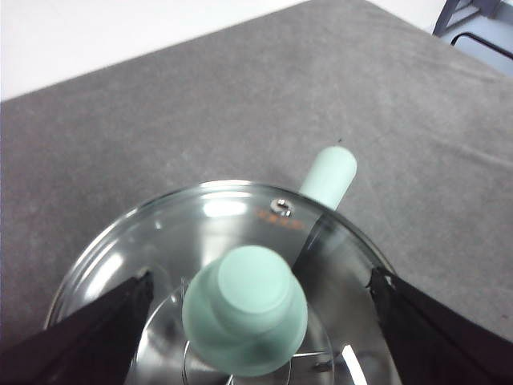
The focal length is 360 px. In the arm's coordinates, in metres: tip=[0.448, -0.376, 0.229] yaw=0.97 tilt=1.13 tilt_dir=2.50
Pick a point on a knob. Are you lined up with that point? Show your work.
Knob: pixel (244, 310)
Going straight down, the gripper lands at: (264, 287)
Offset right in the picture ≈ -0.006 m
Offset up in the picture ≈ -0.007 m
Picture right, in the arm's axes = (cos(yaw), sin(yaw)) = (cos(0.97), sin(0.97)) = (0.565, 0.825)
Picture up, in the arm's axes = (-sin(yaw), cos(yaw)) = (-0.825, 0.565)
Move = offset right × picture right + offset up × picture up = -0.006 × (0.565, 0.825) + (-0.007) × (-0.825, 0.565) = (0.002, -0.009) m
Target = tip + move = (0.448, -0.376) + (0.002, -0.009) = (0.450, -0.385) m
Length of the move = √(0.002² + (-0.009)²) = 0.009 m
Lined up (within 0.02 m)? 0.009 < 0.02, so yes
